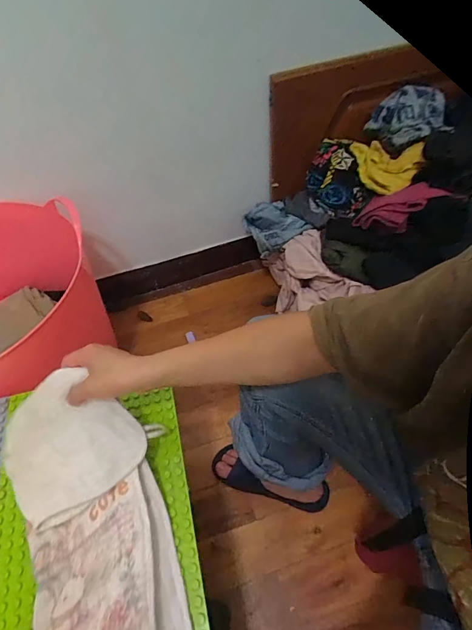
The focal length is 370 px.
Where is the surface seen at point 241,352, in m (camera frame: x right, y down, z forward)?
(0.006, 0.042, 0.417)

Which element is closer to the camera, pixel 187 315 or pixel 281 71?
pixel 281 71

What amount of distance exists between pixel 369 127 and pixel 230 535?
916 millimetres

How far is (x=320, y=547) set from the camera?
2.322 ft

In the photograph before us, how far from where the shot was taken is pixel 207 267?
107.2 cm

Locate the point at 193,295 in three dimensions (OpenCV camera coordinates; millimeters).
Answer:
(-117, -53, 1039)

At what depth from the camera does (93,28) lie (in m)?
0.462

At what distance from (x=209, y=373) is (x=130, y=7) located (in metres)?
0.398

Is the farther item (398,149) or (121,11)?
(398,149)

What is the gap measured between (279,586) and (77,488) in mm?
458

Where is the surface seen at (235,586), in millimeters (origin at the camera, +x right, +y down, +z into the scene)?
(-2, 491, 678)

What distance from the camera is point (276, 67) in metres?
0.715

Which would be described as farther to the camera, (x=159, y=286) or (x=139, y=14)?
(x=159, y=286)

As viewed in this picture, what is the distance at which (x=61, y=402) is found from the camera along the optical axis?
1.487 ft

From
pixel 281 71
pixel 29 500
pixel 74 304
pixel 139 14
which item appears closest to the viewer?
pixel 139 14

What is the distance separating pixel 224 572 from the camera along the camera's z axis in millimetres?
690

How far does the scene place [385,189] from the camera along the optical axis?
0.806 metres

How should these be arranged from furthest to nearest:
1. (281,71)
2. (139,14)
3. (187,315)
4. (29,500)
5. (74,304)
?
1. (187,315)
2. (74,304)
3. (281,71)
4. (29,500)
5. (139,14)

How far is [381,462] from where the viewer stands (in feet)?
1.548

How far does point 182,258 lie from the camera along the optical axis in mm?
1024

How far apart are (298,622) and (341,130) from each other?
1039 millimetres

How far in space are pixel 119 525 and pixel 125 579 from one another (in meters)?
0.054

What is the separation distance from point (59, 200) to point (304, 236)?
0.516m
